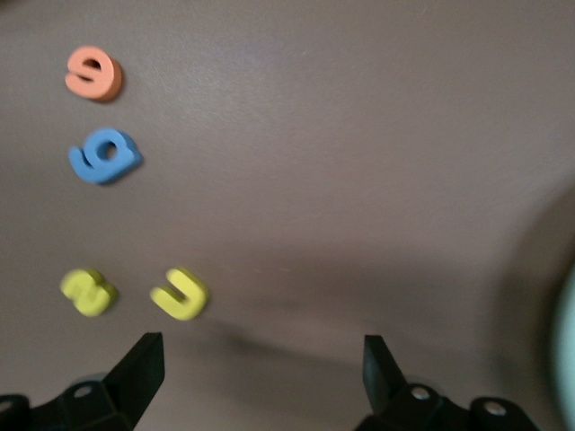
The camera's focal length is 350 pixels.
**Question:** Looking at the wrist feed, should the fingers be moved up or down to point at the orange letter at (94, 76)? Use a full sentence.
**Answer:** In the wrist camera frame, the gripper points at the orange letter at (94, 76) by going up.

**Question:** does the gripper need to shift left to line up with the orange letter at (94, 76)
Return a boolean.
**Answer:** True

**Question:** Report the distance the orange letter at (94, 76) lies ahead of the fingertips along the gripper's heading. Use a full sentence.
**Answer:** Ignoring sideways offset, the orange letter at (94, 76) is ahead of the fingertips along the approach axis by 33 millimeters.

